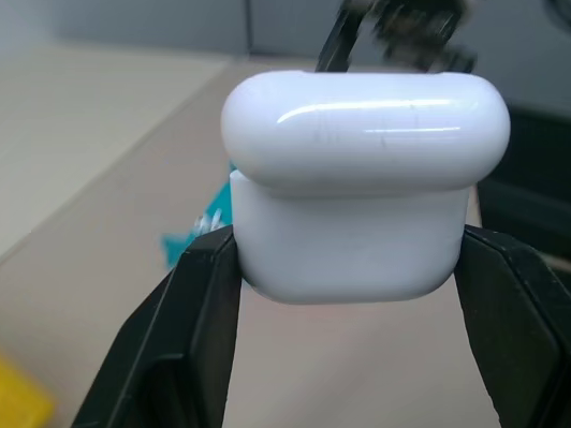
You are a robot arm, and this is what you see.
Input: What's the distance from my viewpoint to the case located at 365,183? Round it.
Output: 7 cm.
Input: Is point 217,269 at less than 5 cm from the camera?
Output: No.
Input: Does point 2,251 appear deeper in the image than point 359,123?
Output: Yes.
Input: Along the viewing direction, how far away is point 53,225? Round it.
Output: 37 cm.
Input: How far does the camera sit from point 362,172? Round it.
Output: 7 cm.
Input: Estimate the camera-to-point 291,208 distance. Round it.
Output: 8 cm.
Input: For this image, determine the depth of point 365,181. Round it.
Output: 7 cm.
